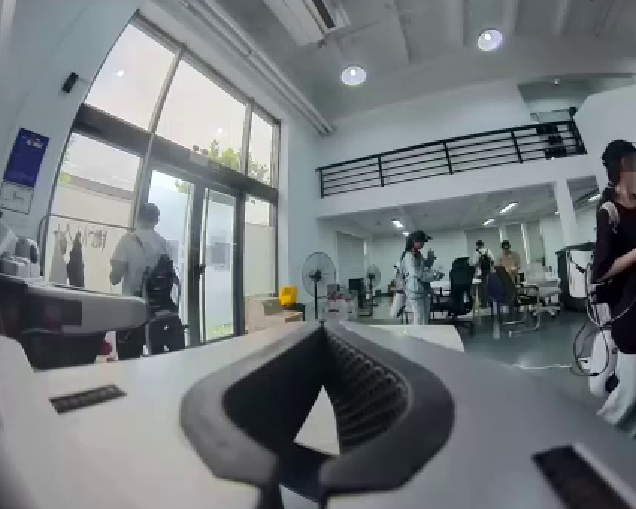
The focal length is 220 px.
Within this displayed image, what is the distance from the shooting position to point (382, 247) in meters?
7.35

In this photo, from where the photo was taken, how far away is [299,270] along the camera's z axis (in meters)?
4.38

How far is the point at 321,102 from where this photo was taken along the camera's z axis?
5.18 meters

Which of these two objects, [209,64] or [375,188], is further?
[375,188]

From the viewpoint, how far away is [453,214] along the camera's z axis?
15.866 ft

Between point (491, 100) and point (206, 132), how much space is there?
18.397ft

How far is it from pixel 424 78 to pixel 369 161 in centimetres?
248.4

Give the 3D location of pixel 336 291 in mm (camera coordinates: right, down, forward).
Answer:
(443, 903, 5423)

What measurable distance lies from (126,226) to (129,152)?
859 millimetres

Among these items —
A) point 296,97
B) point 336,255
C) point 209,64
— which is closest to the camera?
point 209,64

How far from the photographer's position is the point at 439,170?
3.94 metres

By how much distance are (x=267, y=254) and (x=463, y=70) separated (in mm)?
5861

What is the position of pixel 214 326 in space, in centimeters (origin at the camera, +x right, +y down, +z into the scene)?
(-142.9, 102.4, 299.1)

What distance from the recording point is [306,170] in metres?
4.81

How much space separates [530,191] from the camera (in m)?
3.25

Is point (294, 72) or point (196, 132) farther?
point (294, 72)

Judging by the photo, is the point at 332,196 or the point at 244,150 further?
the point at 332,196

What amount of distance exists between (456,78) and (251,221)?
212.18 inches

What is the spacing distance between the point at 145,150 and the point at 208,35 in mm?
2191

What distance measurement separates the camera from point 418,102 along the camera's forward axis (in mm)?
4043

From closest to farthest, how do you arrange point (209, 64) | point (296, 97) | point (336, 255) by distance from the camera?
point (209, 64) → point (296, 97) → point (336, 255)

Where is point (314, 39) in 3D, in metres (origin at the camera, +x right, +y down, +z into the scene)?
(-0.107, -3.673, 2.793)

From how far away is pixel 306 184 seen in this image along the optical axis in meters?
4.78
